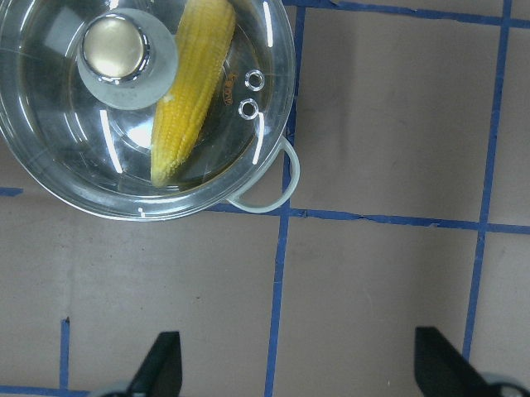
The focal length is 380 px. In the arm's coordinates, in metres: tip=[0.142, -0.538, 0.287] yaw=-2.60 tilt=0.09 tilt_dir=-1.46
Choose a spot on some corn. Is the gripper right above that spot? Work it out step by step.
Corn: at (191, 86)
Spot straight below the gripper: (269, 245)
Error right in the image ≈ -0.069 m
Error up in the image ≈ 0.156 m
Image right, in the arm's axes = (cos(yaw), sin(yaw)) = (cos(-2.60), sin(-2.60)) = (-0.857, -0.516)
Image up, in the arm's axes = (-sin(yaw), cos(yaw)) = (0.516, -0.857)
Move = error right · image right + error up · image up = -0.069 · (-0.857, -0.516) + 0.156 · (0.516, -0.857) = (0.140, -0.098) m
New position = tip + move = (0.142, -0.538) + (0.140, -0.098) = (0.282, -0.636) m
Length of the move = √(0.140² + (-0.098)²) = 0.171 m
Lined up (within 0.02 m)? 0.171 ≥ 0.02, so no
